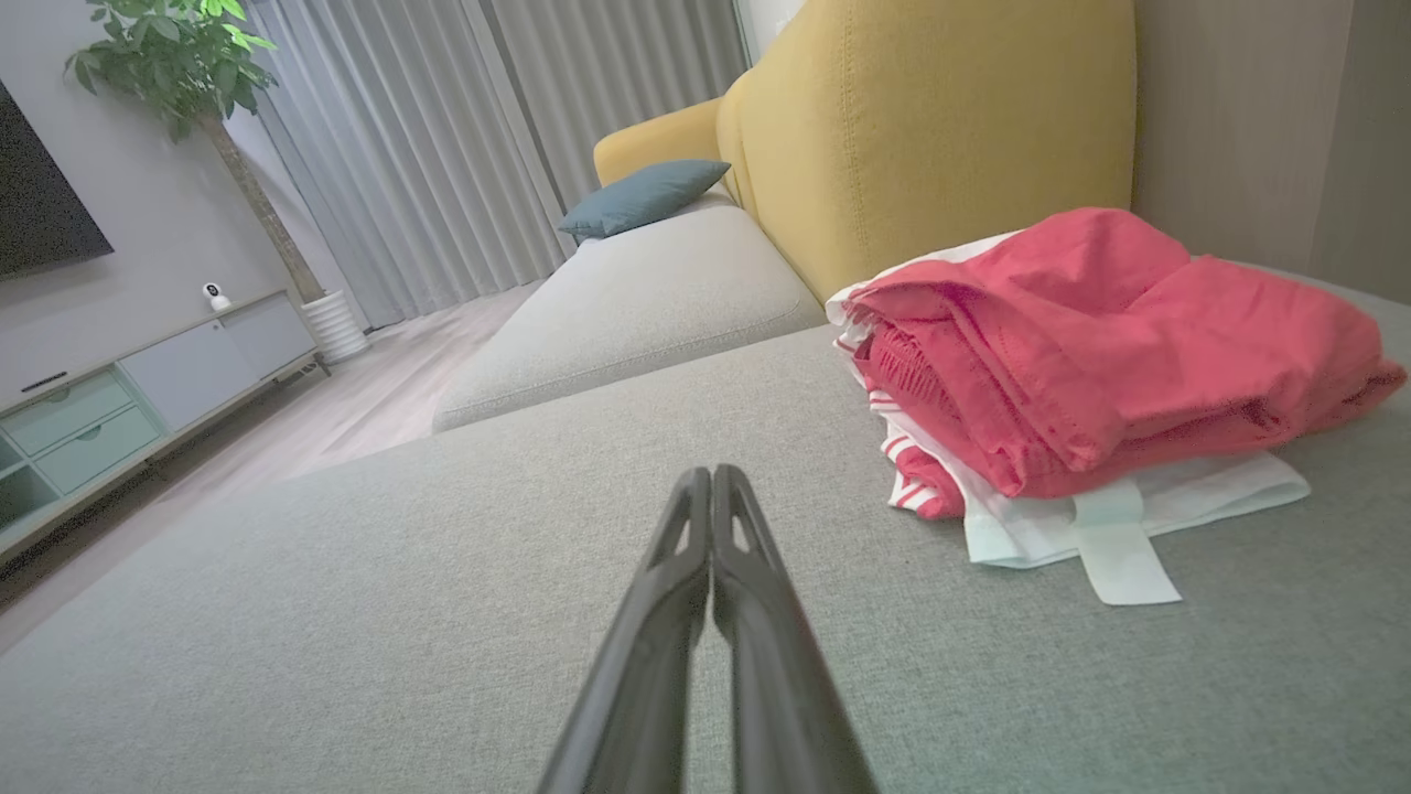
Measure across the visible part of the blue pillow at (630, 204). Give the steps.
Actual span ~ 53.7 cm
Endpoints: (571, 234), (716, 161)
Span in the image = sqrt((716 - 571)**2 + (234 - 161)**2) = 162 px
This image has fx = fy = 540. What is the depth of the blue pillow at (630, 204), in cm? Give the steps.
Distance = focal length * actual span / span in the image = 540 * 53.7 / 162 = 179.0 cm
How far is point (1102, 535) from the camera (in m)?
0.199
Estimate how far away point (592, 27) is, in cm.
319.3
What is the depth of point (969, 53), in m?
0.479
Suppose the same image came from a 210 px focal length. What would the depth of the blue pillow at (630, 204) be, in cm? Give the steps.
Distance = focal length * actual span / span in the image = 210 * 53.7 / 162 = 69.6 cm
